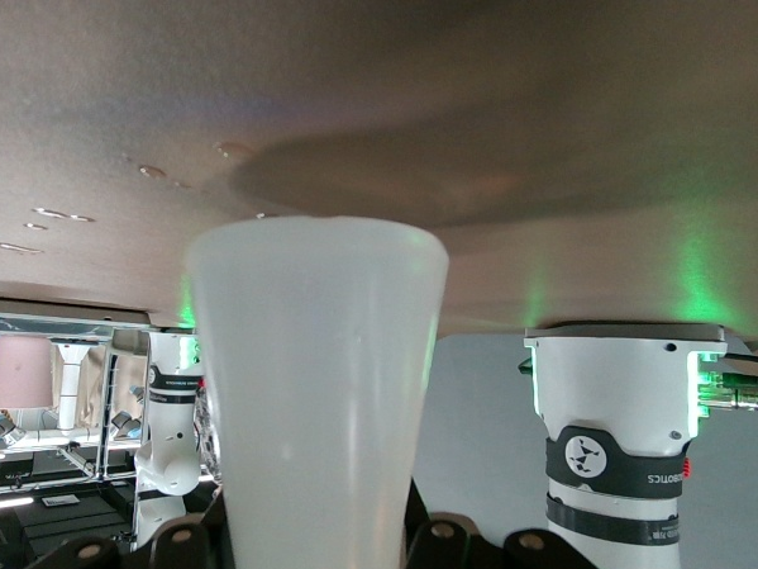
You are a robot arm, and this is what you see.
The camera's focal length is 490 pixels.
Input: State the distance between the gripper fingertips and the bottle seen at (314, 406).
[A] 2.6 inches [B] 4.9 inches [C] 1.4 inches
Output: [A] 2.6 inches
